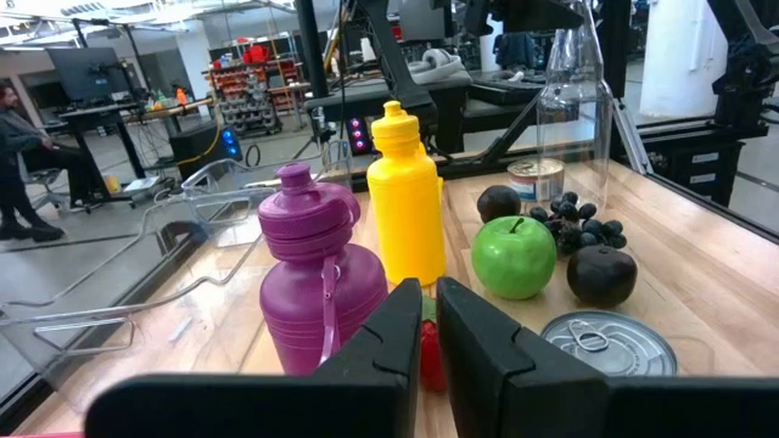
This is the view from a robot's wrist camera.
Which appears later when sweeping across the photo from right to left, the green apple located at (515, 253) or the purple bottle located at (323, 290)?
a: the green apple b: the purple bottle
b: the purple bottle

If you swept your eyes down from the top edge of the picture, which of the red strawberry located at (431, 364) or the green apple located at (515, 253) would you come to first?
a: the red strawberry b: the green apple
b: the green apple

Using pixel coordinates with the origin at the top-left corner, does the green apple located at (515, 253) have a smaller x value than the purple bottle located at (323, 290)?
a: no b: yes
a: no

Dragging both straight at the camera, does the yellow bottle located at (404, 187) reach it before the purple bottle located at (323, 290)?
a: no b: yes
a: no

